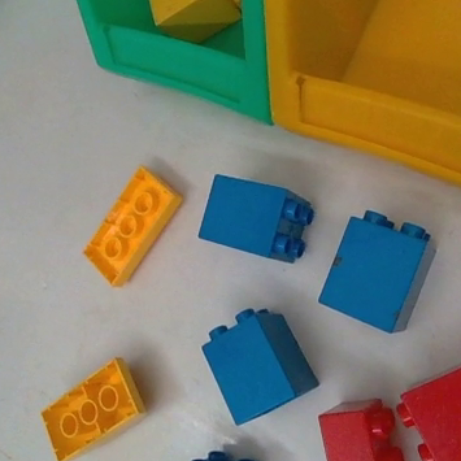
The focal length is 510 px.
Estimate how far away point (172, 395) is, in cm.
27.5
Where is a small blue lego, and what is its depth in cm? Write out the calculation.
Position in the image: (257, 362)
Edges: (236, 321), (278, 405)
Span in the image = sqrt((278 - 236)**2 + (405 - 321)**2) = 94 px
Physical span ~ 3.9 cm
Distance = focal length * physical span / span in the image = 510 * 3.9 / 94 = 21.2 cm
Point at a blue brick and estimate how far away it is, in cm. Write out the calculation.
Position in the image: (375, 278)
Edges: (360, 319), (394, 230)
Span in the image = sqrt((394 - 360)**2 + (319 - 230)**2) = 95 px
Physical span ~ 3.8 cm
Distance = focal length * physical span / span in the image = 510 * 3.8 / 95 = 20.4 cm
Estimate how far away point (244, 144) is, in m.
0.274
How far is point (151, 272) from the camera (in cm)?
29.2
